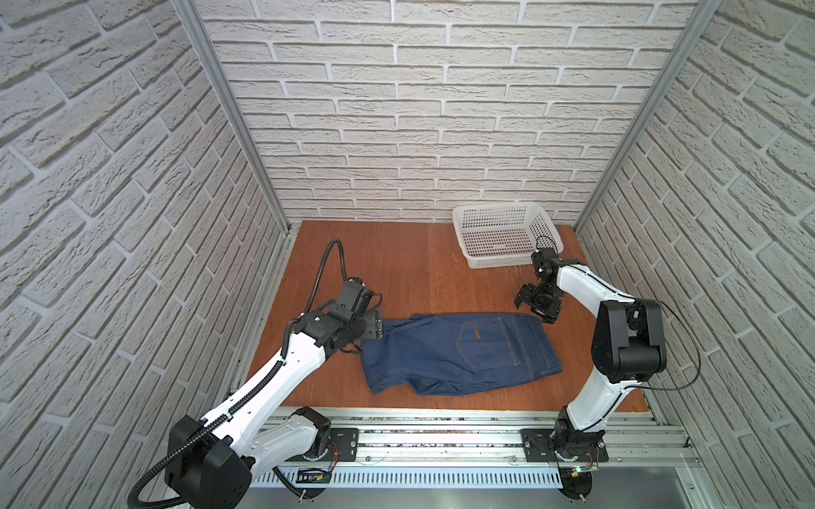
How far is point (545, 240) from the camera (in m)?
1.136
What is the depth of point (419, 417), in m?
0.825
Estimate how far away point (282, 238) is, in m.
1.257
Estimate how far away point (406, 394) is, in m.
0.834
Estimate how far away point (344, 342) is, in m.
0.575
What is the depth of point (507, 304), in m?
1.026
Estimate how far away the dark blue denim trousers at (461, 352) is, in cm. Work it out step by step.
Endpoints: (460, 313), (462, 392)
True span ≈ 21.5 cm
Apparent span = √((462 - 460)² + (392 - 313)²) = 79 px
Focal length ≈ 310 px
Depth = focal length · true span / apparent span = 310 · 21.5 / 79 = 84.4 cm
